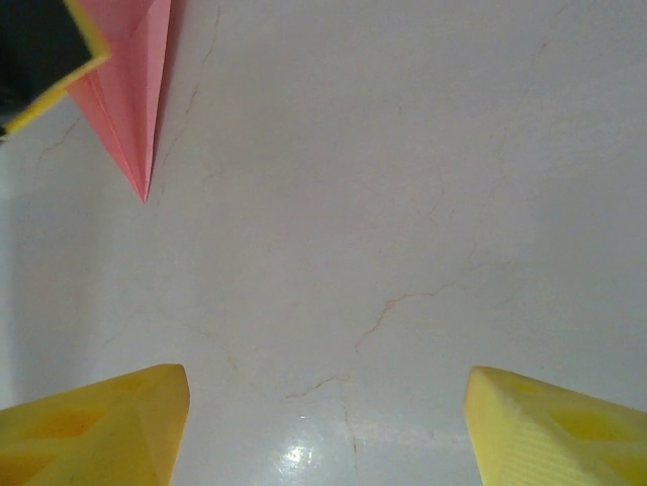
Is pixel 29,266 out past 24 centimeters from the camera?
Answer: Yes
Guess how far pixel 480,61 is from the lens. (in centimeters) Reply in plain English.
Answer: Pixel 480,61 sits 15.3 centimeters from the camera.
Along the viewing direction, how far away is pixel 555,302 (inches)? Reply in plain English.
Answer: Pixel 555,302 is at a depth of 5.7 inches.
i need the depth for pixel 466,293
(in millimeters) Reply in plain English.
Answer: In this image, the depth of pixel 466,293 is roughly 162 millimeters.
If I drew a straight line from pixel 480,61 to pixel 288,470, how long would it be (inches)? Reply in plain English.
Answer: From pixel 480,61 to pixel 288,470 it is 8.7 inches.
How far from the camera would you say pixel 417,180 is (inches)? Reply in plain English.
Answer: Pixel 417,180 sits 6.6 inches from the camera.
